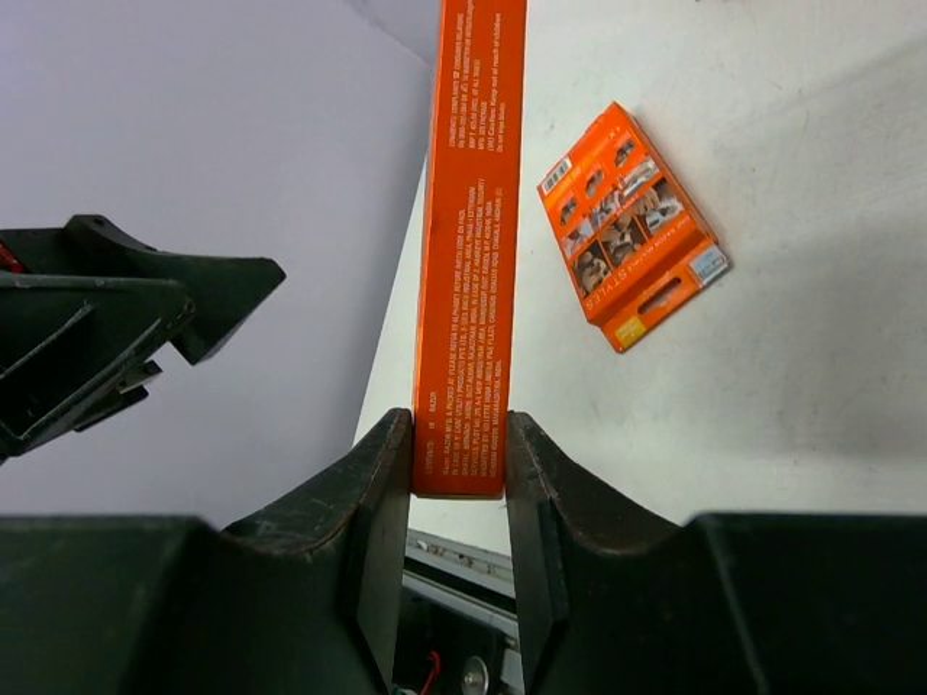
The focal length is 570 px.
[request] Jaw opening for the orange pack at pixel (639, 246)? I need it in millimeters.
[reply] ~97mm
